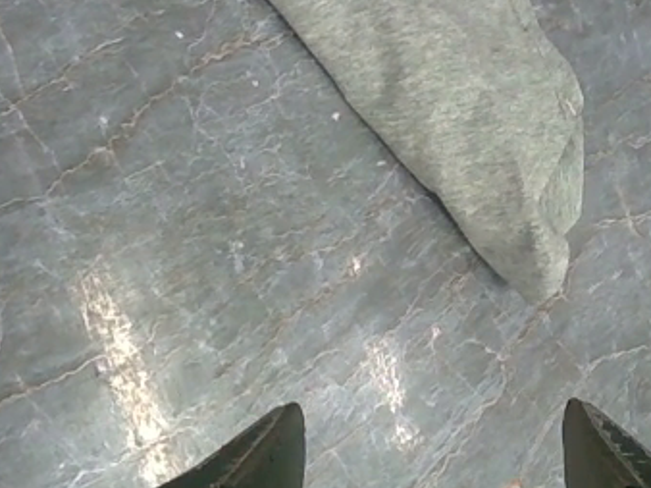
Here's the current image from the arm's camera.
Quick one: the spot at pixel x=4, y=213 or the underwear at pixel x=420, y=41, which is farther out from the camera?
the underwear at pixel x=420, y=41
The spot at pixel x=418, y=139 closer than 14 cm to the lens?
no
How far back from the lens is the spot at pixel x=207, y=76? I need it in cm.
26.7 cm
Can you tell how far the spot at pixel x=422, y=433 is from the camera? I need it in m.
0.308 m
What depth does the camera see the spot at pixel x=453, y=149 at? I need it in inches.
11.6 in
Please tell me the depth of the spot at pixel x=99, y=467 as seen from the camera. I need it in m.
0.239 m
